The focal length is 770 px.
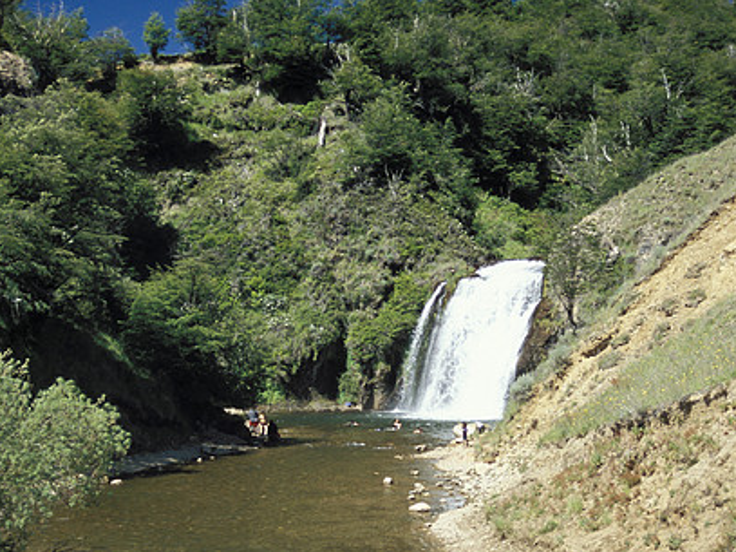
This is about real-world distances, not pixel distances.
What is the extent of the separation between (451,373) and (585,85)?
44564 millimetres

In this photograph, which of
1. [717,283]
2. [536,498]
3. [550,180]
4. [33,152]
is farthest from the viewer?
[550,180]

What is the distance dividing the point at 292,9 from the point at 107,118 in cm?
3063

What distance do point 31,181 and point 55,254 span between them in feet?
17.8

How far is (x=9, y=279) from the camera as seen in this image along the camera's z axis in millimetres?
24899

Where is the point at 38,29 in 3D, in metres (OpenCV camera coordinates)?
(-28.58, -21.33, 65.40)

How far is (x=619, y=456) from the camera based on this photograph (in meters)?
14.7

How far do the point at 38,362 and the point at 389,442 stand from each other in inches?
556

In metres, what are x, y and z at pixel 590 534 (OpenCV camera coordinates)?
(3.93, 4.60, 13.78)

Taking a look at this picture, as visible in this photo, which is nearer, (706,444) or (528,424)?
(706,444)

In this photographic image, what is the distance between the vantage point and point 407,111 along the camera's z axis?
66.7 m

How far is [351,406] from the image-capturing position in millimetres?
49533

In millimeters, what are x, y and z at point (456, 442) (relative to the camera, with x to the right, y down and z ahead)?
(3284, 6231, 28784)

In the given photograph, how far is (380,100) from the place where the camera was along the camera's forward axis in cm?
6323

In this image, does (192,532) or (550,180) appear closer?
(192,532)

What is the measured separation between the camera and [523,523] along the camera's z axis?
15272mm

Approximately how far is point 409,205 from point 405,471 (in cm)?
3410

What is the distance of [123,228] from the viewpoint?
53.8 meters

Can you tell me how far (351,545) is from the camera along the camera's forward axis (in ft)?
51.5

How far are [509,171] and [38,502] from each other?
61936 millimetres

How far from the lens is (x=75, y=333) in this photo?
28.8 m

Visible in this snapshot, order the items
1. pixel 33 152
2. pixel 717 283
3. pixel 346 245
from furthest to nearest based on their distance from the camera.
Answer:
pixel 346 245, pixel 33 152, pixel 717 283

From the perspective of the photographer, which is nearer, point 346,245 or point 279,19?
point 346,245
